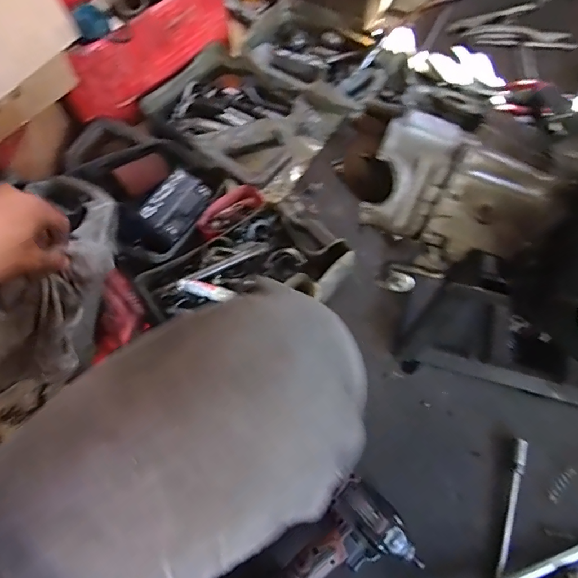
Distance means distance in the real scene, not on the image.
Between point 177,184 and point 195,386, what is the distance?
55.4 centimetres

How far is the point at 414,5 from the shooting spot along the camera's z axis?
1.107m

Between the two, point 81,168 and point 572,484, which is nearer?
point 572,484

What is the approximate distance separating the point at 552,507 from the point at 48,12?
0.939 metres

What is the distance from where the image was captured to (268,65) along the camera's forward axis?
36.76 inches

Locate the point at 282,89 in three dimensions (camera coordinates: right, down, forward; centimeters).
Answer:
(-1.3, -40.6, 90.0)

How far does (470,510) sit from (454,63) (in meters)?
0.910

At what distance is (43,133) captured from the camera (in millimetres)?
802

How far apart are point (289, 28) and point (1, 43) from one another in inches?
27.32

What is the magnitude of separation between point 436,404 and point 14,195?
0.640m

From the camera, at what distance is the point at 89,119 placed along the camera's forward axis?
86.3 centimetres

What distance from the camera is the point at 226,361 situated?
24.2 cm

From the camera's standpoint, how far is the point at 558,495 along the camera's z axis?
65.6 cm

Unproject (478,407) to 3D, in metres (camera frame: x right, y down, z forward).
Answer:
(0.303, 0.188, 0.706)

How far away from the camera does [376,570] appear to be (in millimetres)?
630

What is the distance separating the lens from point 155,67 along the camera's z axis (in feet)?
2.786

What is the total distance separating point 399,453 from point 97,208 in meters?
0.598

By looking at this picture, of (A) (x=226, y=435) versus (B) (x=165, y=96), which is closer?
(A) (x=226, y=435)

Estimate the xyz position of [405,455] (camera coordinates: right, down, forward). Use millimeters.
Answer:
(185, 263, 698)

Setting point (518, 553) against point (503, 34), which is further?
point (503, 34)

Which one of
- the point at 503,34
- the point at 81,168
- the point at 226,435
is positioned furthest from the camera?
the point at 503,34

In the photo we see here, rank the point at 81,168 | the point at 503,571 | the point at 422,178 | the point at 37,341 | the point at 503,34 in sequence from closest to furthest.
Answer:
the point at 422,178 → the point at 37,341 → the point at 503,571 → the point at 81,168 → the point at 503,34

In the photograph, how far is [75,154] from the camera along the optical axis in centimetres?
84.2
